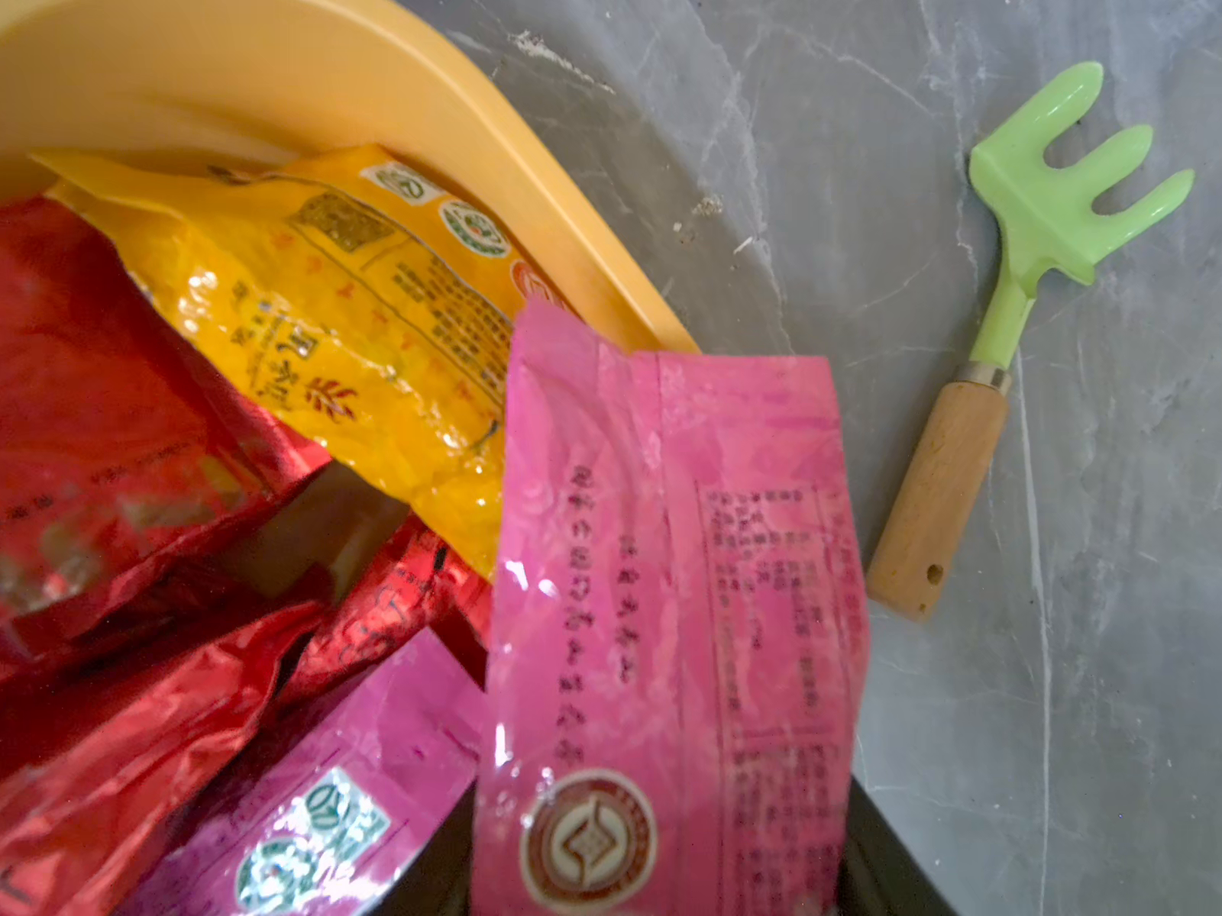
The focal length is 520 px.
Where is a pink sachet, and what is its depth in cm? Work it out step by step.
Location: (679, 650)
Edges: (494, 608), (865, 636)
Apparent span = √((865 - 494)² + (636 - 608)²) = 372 px
Actual span ≈ 4.8 cm
Depth = focal length × actual span / apparent span = 520 × 4.8 / 372 = 6.7 cm
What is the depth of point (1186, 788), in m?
0.26
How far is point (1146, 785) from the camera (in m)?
0.25
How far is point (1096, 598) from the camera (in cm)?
23.0
